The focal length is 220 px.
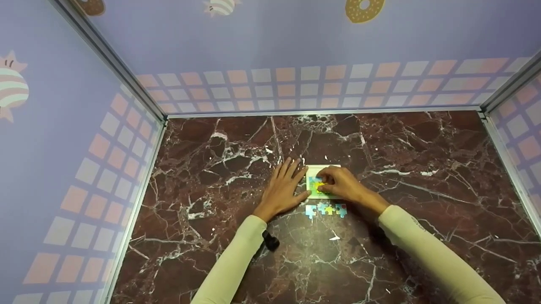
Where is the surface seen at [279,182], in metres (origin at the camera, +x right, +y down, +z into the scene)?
(0.022, 0.077, 0.661)

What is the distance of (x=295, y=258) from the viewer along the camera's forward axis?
592mm

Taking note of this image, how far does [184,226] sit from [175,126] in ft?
1.265

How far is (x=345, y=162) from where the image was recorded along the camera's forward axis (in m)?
0.708

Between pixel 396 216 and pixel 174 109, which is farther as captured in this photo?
pixel 174 109

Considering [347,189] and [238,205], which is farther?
[238,205]

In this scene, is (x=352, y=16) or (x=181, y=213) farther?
(x=181, y=213)

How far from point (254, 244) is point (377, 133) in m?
0.533

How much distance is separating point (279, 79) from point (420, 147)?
50.4cm

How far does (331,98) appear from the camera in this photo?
79.9cm

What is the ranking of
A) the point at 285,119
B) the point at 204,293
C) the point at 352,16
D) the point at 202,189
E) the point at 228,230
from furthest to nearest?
the point at 285,119 → the point at 202,189 → the point at 228,230 → the point at 352,16 → the point at 204,293

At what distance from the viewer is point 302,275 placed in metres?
0.573

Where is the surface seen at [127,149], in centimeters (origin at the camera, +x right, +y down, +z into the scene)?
(-47.9, -2.3, 72.9)

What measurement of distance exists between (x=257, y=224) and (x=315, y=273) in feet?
0.644

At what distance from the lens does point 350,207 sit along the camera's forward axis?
0.642 m

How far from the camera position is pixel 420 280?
542 millimetres

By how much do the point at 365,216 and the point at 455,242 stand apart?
22.3cm

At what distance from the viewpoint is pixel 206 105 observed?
850 millimetres

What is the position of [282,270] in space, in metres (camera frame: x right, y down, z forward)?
(0.025, 0.300, 0.581)

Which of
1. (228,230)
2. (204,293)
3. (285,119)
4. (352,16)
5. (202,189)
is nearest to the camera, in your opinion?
(204,293)

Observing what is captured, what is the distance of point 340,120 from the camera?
78.8 cm

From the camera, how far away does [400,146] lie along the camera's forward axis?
72.1 cm

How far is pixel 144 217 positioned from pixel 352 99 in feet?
2.599
